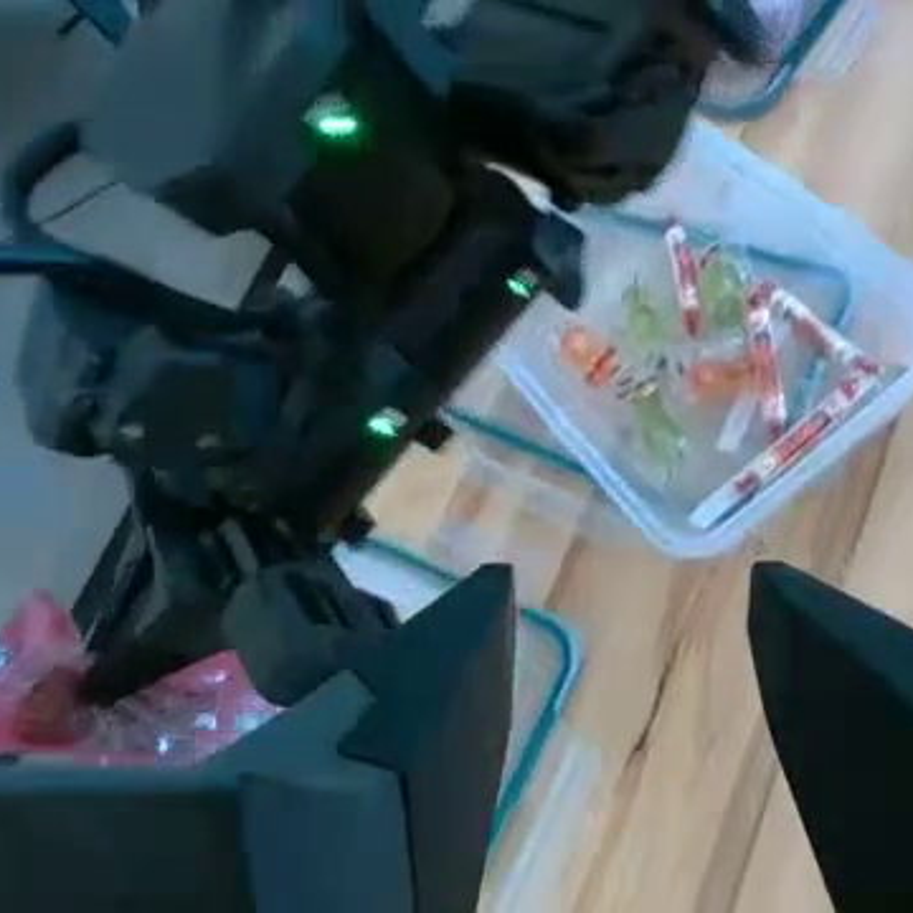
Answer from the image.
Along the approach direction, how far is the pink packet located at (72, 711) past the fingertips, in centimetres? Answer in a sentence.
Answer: In the pointing direction, the distance still to close between the jaws and the pink packet located at (72, 711) is 13.7 centimetres.
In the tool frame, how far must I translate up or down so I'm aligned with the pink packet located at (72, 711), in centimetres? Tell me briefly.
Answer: Move the gripper 12.2 centimetres down.
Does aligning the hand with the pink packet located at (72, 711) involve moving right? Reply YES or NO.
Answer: NO.
